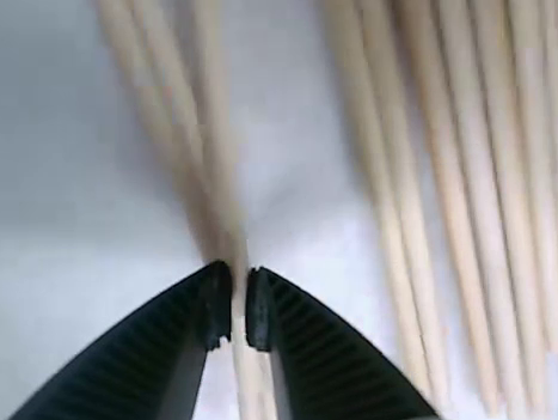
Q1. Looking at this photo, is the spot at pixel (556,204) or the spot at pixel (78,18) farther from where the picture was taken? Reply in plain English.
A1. The spot at pixel (556,204), I'd say.

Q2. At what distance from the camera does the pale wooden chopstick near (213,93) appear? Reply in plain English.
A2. 12.5cm or so.

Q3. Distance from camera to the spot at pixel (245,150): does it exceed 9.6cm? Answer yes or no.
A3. yes

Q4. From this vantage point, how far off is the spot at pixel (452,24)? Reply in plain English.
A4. It's 12.5cm away.

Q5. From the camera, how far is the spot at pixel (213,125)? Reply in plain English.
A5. The camera is 12.8cm from the spot at pixel (213,125).

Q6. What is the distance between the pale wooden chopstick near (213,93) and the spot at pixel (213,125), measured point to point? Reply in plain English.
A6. About 0.7cm.

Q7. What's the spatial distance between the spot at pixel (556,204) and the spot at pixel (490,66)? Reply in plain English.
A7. Looks like 4.2cm.

